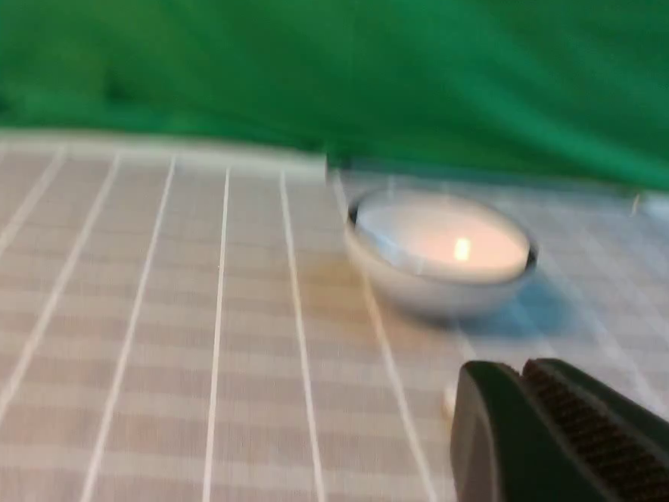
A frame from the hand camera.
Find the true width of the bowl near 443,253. 4.1 in
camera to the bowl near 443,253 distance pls 17.6 in
